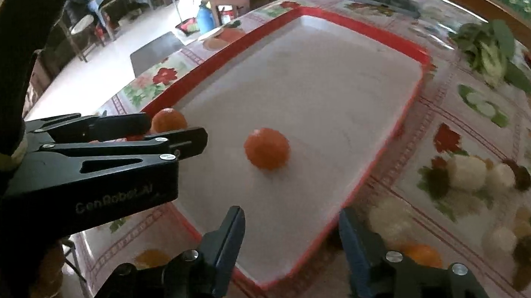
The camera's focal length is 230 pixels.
- How wide must the gripper open to fit around the orange near [267, 146]?
- 32mm
- Checking: how far is the tray from my camera right now?
- 234mm
- What is the Euclidean distance between the tray near [333, 81] and the orange near [267, 146]?
- 116mm
